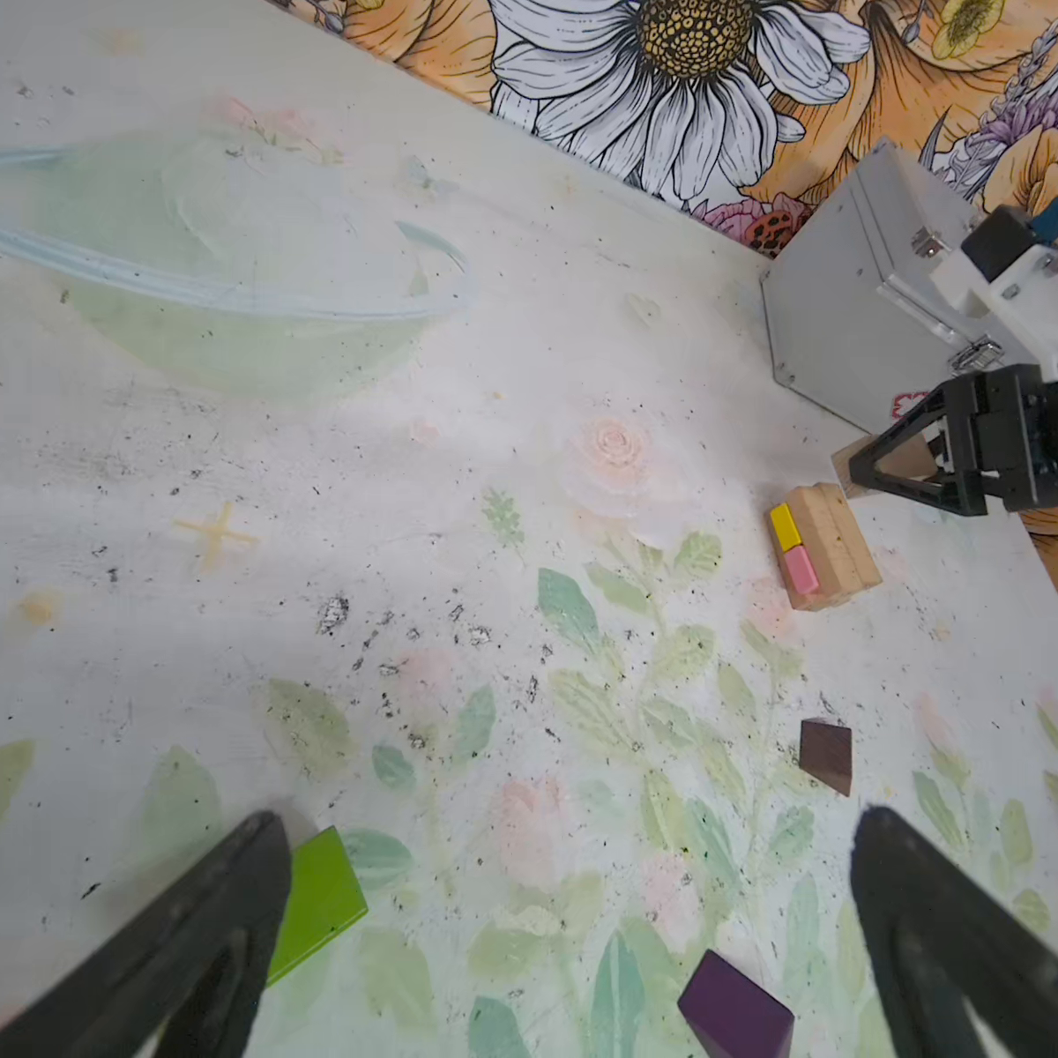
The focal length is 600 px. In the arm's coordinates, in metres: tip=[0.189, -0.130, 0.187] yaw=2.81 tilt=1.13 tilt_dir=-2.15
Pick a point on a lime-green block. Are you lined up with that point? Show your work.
Lime-green block: at (328, 905)
Spot straight below the gripper: (364, 904)
Offset right in the image: about -0.011 m
Offset up in the image: about -0.001 m
Image right, in the arm's axes = (cos(yaw), sin(yaw)) = (cos(2.81), sin(2.81)) = (-0.946, 0.326)
Image up, in the arm's axes = (-sin(yaw), cos(yaw)) = (-0.326, -0.946)
Move = offset right * image right + offset up * image up = -0.011 * (-0.946, 0.326) + (-0.001) * (-0.326, -0.946) = (0.011, -0.003) m
Goal = tip + move = (0.189, -0.130) + (0.011, -0.003) = (0.200, -0.133) m
Length of the move = sqrt(0.011^2 + (-0.003)^2) = 0.011 m
Lined up (within 0.02 m)? 0.011 < 0.02, so yes
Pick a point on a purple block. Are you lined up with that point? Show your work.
Purple block: at (740, 1023)
Spot straight below the gripper: (364, 904)
Offset right in the image: about 0.167 m
Offset up in the image: about -0.037 m
Image right, in the arm's axes = (cos(yaw), sin(yaw)) = (cos(2.81), sin(2.81)) = (-0.946, 0.326)
Image up, in the arm's axes = (-sin(yaw), cos(yaw)) = (-0.326, -0.946)
Move = offset right * image right + offset up * image up = 0.167 * (-0.946, 0.326) + (-0.037) * (-0.326, -0.946) = (-0.146, 0.089) m
Goal = tip + move = (0.189, -0.130) + (-0.146, 0.089) = (0.043, -0.041) m
Length of the move = sqrt((-0.146)^2 + 0.089^2) = 0.171 m
Lined up (within 0.02 m)? 0.171 >= 0.02, so no
